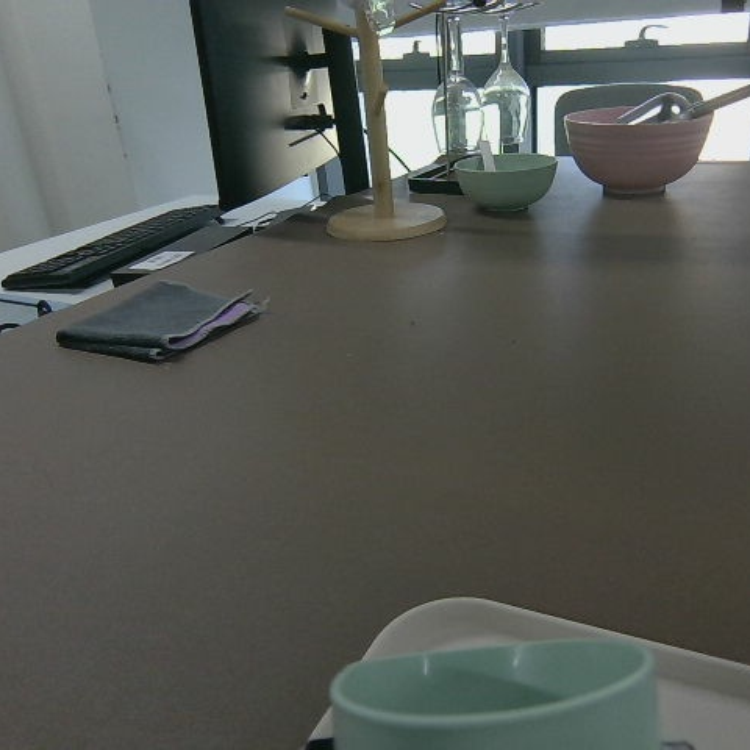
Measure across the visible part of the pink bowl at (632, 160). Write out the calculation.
True size ~ 16.2 cm
Edges: (571, 146), (697, 158)
Size in the image = sqrt((697 - 571)**2 + (158 - 146)**2) = 127 px
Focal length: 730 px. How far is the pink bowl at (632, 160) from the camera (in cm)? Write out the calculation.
Distance from the camera = focal length * true size / size in the image = 730 * 16.2 / 127 = 93.1 cm
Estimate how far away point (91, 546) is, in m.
0.36
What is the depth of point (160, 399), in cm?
50.0
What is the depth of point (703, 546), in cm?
32.6
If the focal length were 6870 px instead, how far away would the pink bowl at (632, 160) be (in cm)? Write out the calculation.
Distance from the camera = focal length * true size / size in the image = 6870 * 16.2 / 127 = 876.3 cm
